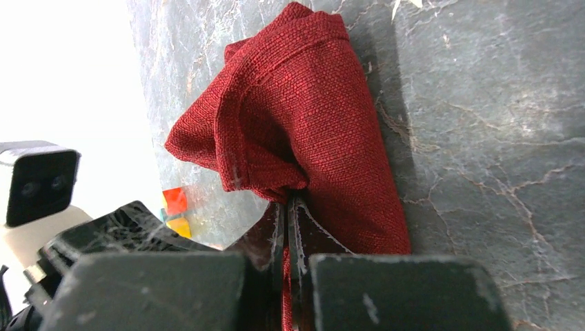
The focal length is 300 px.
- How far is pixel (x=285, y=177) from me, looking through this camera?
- About 12.4 centimeters
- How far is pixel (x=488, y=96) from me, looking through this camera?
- About 8.2 centimeters
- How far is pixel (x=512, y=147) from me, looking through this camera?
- About 7.9 centimeters
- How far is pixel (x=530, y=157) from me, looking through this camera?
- About 7.6 centimeters
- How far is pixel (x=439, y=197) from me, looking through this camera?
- About 9.9 centimeters
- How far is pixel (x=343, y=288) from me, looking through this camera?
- About 3.2 centimeters
